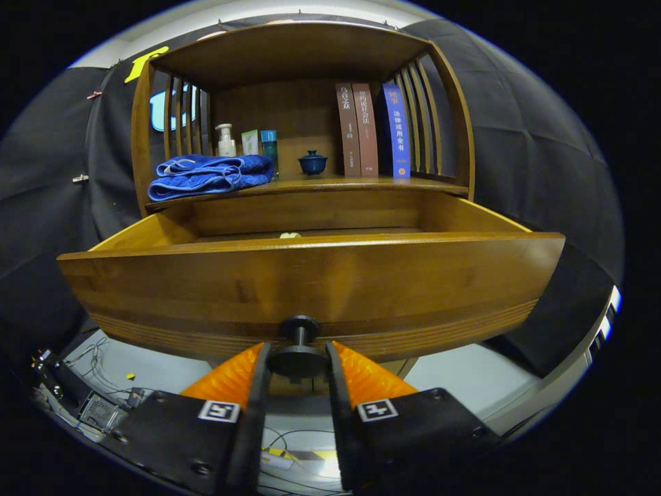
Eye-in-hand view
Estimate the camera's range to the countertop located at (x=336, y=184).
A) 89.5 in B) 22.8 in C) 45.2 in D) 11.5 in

D)

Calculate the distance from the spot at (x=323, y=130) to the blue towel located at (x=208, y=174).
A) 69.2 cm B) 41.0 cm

B)

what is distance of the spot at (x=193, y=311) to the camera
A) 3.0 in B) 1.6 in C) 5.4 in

C)

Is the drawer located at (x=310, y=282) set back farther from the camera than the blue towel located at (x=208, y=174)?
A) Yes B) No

B)

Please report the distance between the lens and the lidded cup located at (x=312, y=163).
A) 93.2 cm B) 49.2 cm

B)

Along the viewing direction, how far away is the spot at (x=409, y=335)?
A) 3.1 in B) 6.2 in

B)

